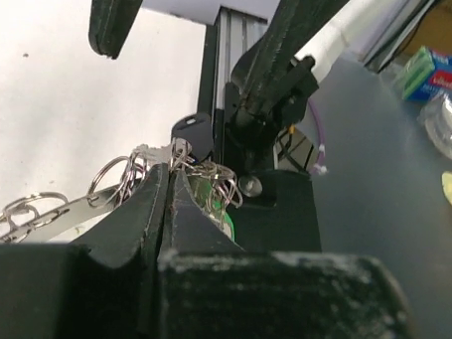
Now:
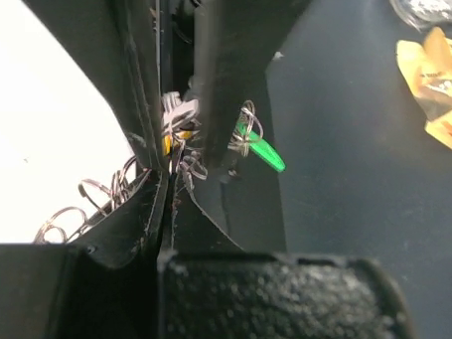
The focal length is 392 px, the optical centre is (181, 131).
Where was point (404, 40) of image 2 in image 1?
[449, 172]
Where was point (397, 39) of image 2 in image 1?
[442, 171]
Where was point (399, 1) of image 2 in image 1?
[439, 137]
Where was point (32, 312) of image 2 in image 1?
on the gripper
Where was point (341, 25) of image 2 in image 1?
[383, 152]
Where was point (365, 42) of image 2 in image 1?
[408, 170]
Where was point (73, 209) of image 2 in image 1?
hidden
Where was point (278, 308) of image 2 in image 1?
on the gripper
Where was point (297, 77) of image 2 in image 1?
[342, 192]
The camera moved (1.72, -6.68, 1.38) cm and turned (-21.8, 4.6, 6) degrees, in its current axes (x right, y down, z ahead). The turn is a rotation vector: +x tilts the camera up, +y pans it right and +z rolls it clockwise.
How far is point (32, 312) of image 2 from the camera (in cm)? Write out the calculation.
Match in image 1: it moves with the camera, so can't triangulate
Estimated depth ≈ 3.0 cm
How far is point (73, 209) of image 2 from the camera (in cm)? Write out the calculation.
Match in image 1: hidden, so can't triangulate
Estimated depth ≈ 36.9 cm
